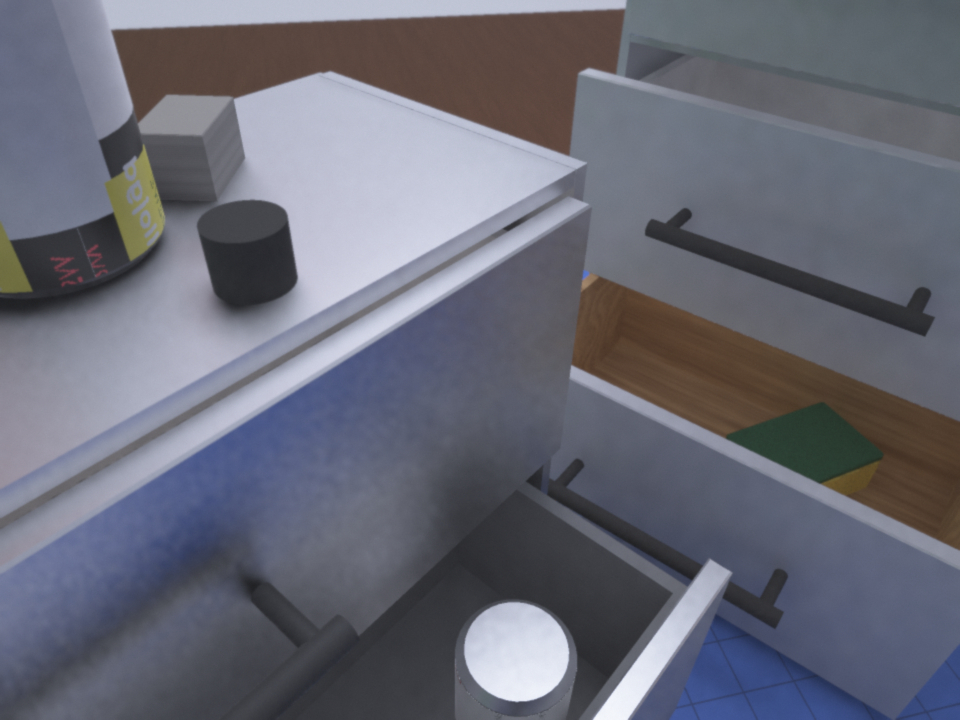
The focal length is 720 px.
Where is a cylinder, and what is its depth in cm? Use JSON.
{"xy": [248, 251], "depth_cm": 20.4}
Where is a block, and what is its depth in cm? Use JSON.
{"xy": [192, 146], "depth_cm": 25.0}
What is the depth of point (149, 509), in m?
0.180
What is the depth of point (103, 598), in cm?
18.1
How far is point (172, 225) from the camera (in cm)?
25.1
